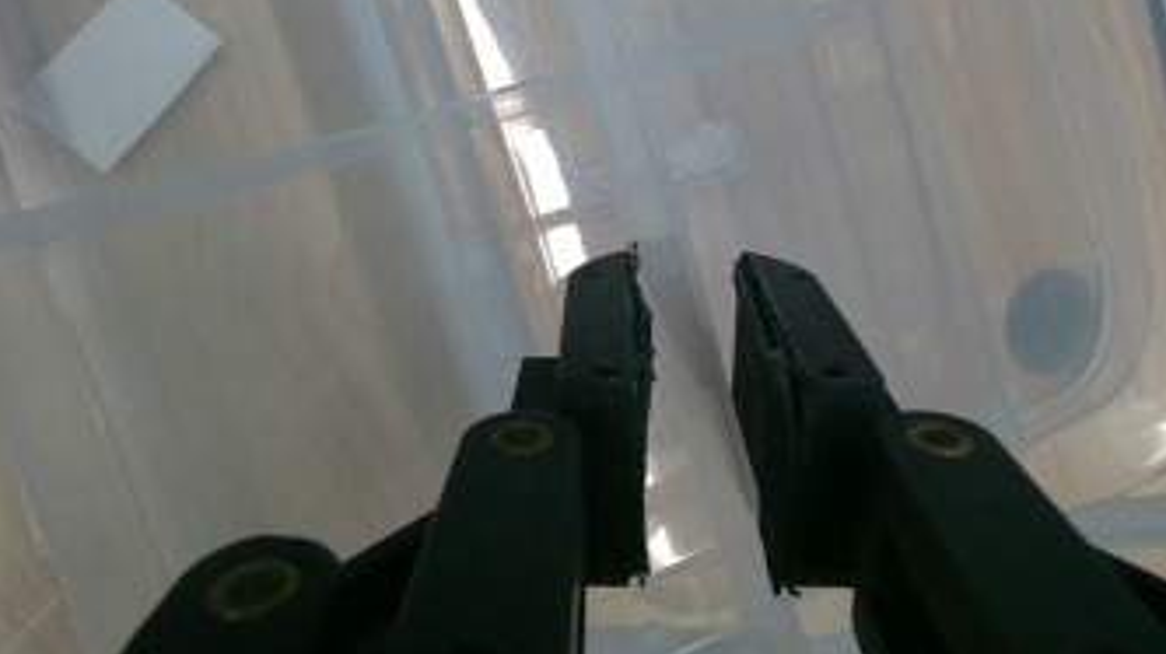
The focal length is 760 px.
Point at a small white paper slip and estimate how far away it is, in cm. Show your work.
Location: (120, 71)
Edges: (58, 138), (178, 7)
Span in the image = √((178 - 58)² + (138 - 7)²) = 178 px
Actual span ≈ 5.1 cm
Distance = focal length · actual span / span in the image = 760 · 5.1 / 178 = 21.8 cm
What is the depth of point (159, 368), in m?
0.225
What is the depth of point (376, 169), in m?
0.244
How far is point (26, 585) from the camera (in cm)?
21.9
